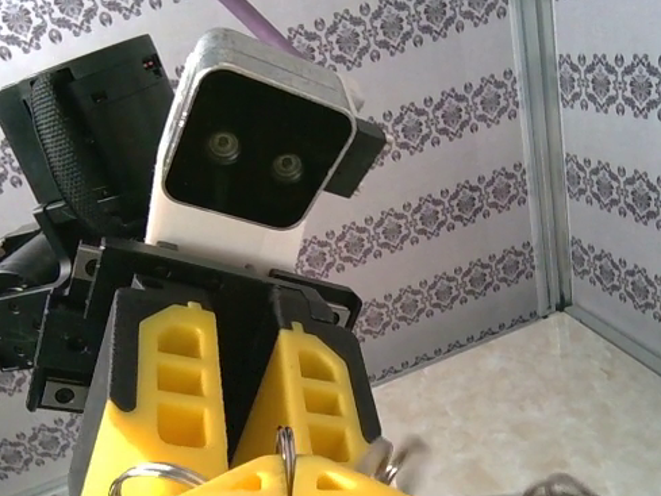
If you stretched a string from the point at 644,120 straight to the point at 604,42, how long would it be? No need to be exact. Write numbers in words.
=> four inches
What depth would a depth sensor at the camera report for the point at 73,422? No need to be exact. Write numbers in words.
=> thirty inches
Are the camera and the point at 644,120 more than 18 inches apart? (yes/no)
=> yes
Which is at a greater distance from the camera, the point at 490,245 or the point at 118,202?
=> the point at 490,245
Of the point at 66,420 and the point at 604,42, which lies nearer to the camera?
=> the point at 604,42
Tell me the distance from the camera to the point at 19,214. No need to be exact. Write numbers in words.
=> twenty-five inches
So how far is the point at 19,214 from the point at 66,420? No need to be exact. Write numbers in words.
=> thirteen inches
